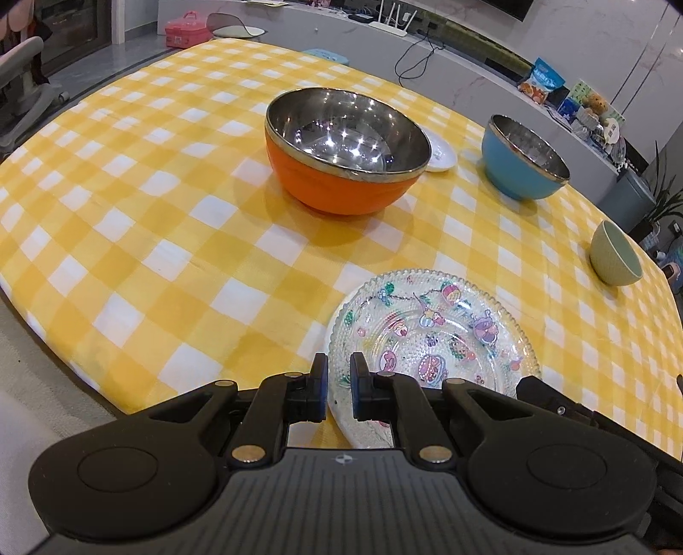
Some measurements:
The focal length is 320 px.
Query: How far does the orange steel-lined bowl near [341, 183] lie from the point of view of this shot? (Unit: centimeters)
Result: ~19.0 cm
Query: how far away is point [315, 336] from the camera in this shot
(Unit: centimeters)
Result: ~19.5 cm
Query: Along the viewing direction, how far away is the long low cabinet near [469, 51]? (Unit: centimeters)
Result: ~130.1 cm
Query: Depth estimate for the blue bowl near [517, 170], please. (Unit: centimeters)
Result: ~30.6 cm
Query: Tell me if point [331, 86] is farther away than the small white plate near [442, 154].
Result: yep
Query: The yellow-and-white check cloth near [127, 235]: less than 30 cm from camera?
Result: yep
